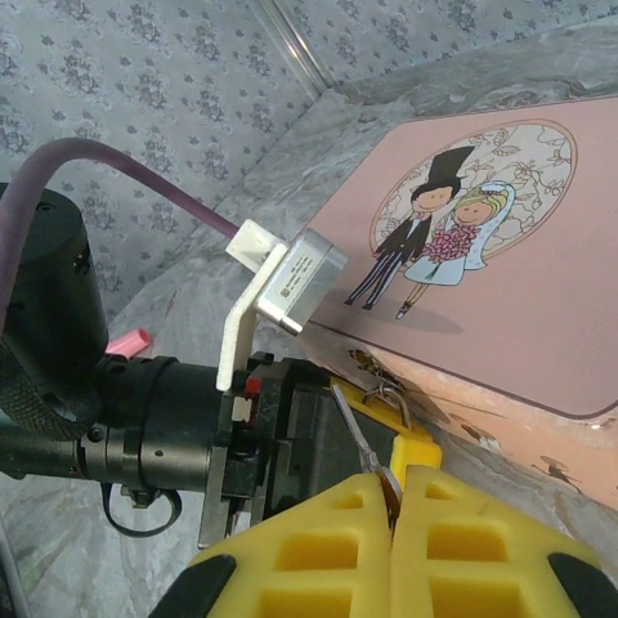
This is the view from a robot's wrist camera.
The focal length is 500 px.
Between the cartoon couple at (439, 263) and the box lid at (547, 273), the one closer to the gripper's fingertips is the box lid.
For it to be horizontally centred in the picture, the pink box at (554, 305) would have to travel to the left.
